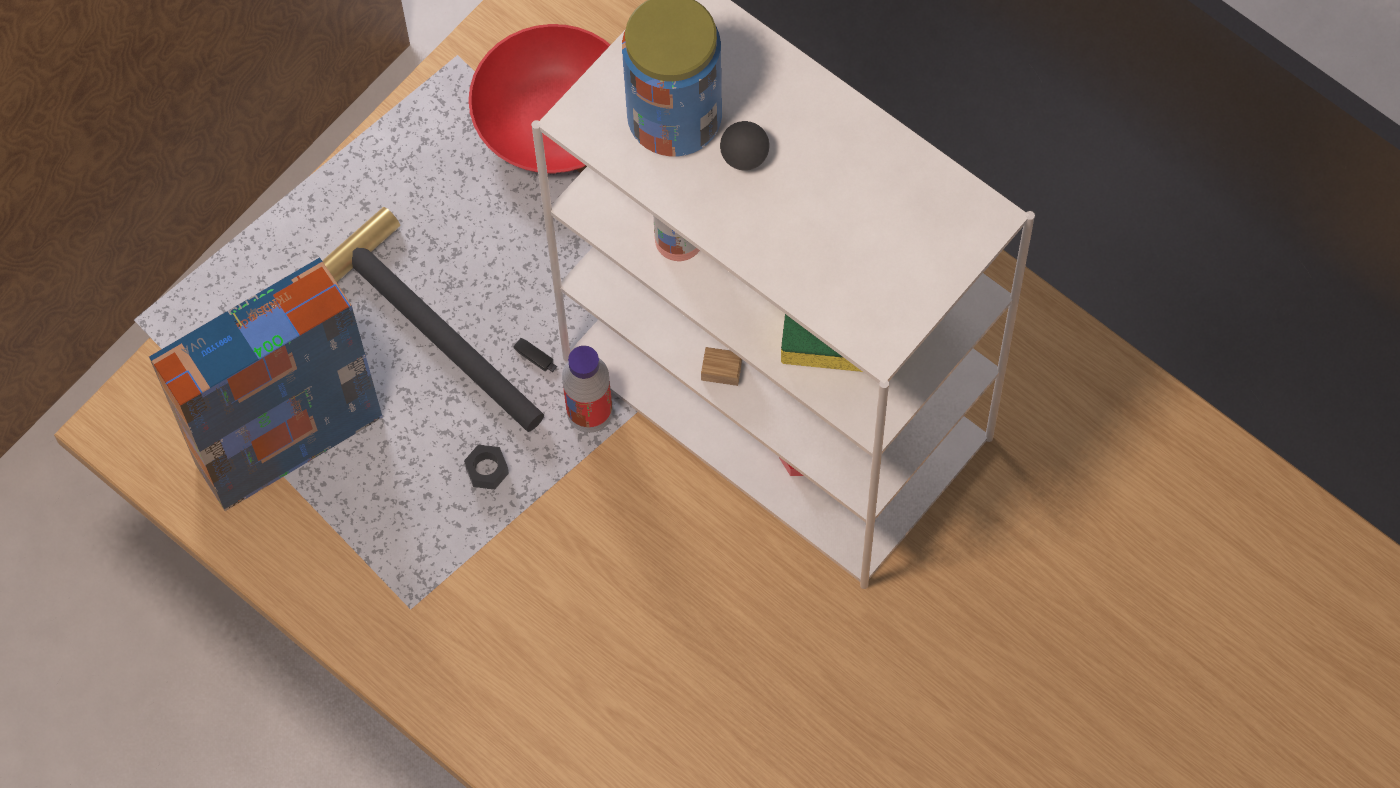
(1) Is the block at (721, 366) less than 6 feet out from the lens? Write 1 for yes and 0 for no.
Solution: 0
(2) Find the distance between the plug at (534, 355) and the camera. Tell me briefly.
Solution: 11 feet from the camera.
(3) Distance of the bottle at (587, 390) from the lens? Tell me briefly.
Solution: 11 feet from the camera.
